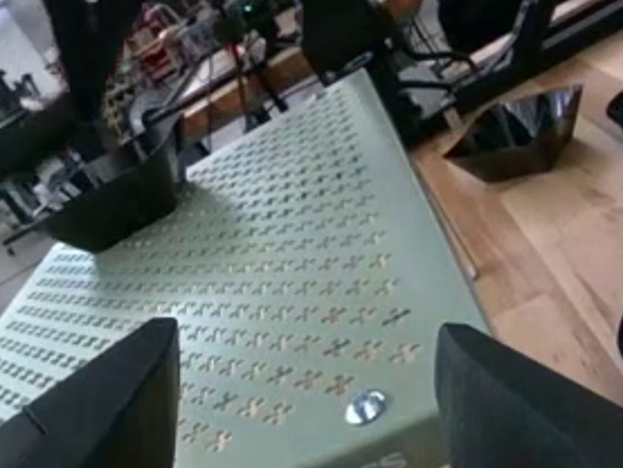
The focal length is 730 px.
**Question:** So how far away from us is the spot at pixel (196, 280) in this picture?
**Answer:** I'd say 29.0 cm.

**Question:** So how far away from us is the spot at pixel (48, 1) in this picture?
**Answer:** I'd say 29.5 cm.

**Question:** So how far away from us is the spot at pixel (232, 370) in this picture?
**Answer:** I'd say 21.5 cm.

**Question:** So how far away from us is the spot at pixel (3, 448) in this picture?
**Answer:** I'd say 6.4 cm.

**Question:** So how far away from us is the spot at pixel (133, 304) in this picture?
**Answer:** I'd say 30.6 cm.

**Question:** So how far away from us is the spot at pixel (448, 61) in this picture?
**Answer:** I'd say 79.6 cm.

